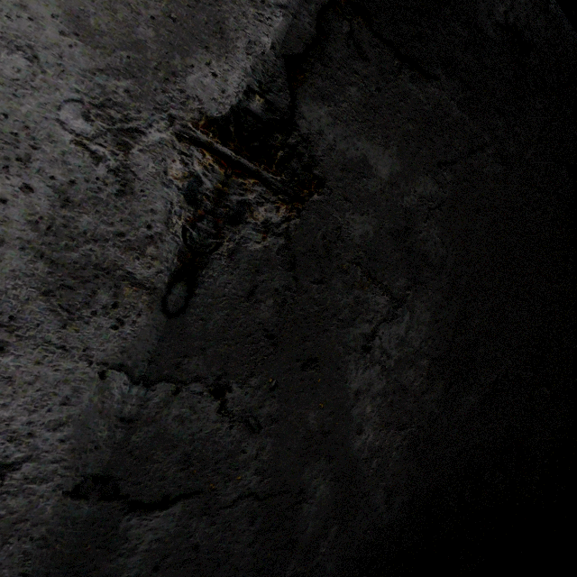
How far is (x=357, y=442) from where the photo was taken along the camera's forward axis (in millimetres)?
1921

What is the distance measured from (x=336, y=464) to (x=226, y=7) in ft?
8.82

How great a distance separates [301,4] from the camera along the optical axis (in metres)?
1.67

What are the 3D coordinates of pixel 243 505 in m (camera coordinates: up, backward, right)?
(-1.21, -1.60, -0.25)

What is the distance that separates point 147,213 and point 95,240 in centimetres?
25

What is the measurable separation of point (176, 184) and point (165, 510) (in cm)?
162

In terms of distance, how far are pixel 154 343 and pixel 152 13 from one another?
1.56 m

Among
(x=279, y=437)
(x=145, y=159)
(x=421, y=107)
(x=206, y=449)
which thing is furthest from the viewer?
(x=421, y=107)

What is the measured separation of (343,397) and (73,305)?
1.56m

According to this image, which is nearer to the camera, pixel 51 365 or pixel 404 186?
pixel 51 365

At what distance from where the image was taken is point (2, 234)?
3.78ft

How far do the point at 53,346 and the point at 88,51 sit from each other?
1.29 metres

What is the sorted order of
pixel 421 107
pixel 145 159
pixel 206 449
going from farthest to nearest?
pixel 421 107 > pixel 206 449 > pixel 145 159

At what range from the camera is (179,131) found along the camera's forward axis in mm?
1415

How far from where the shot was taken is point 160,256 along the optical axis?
1.40 metres

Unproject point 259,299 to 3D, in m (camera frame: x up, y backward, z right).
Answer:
(-0.06, -1.61, -0.16)

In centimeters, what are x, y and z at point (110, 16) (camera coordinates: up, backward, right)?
(121, -128, -79)

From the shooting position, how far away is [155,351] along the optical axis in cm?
140

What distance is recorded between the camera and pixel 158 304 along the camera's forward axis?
4.58ft

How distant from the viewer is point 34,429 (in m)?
1.21

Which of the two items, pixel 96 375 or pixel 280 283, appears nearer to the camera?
pixel 96 375

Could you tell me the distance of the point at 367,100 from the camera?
1.88 metres

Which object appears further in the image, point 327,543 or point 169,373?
point 327,543
